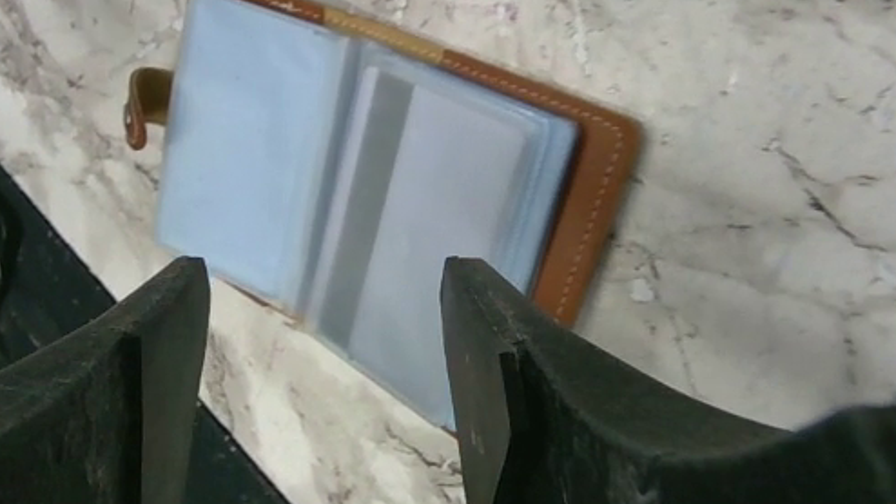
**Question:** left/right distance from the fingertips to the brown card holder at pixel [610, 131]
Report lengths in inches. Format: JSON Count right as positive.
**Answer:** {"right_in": 2.5}

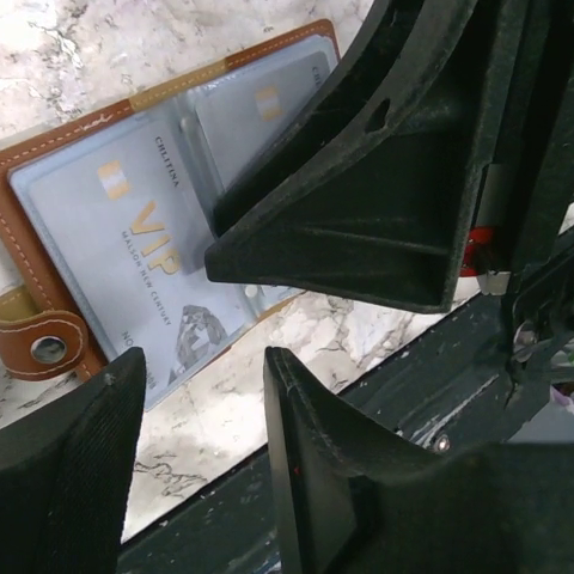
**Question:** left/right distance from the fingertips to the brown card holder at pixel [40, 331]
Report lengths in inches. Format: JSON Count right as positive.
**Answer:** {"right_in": -2.0}

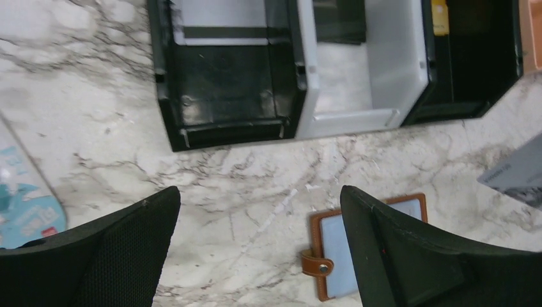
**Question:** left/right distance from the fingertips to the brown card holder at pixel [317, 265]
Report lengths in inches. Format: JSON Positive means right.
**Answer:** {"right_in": 2.1}

